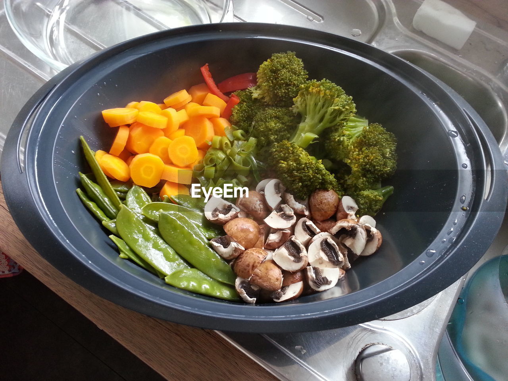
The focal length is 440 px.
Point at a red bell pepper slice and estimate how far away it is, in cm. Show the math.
Position in the image: (238, 82)
Edge pixels: (217, 87), (256, 77)
Size in pixels = √((256 − 217)² + (87 − 77)²) = 40 px
True size ≈ 3.9 cm
Depth = focal length × true size / size in pixels = 440 × 3.9 / 40 = 42.9 cm
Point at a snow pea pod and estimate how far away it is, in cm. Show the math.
Position in the image: (188, 213)
Edge pixels: (145, 205), (223, 232)
Size in pixels = √((223 − 145)² + (232 − 205)²) = 83 px
True size ≈ 6.9 cm
Depth = focal length × true size / size in pixels = 440 × 6.9 / 83 = 36.6 cm
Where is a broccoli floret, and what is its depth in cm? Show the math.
Position in the image: (300, 170)
Edge pixels: (270, 150), (339, 195)
Size in pixels = √((339 − 270)² + (195 − 150)²) = 82 px
True size ≈ 7.0 cm
Depth = focal length × true size / size in pixels = 440 × 7.0 / 82 = 37.6 cm
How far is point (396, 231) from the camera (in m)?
0.35
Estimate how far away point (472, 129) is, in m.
0.34
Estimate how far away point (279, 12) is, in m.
0.55
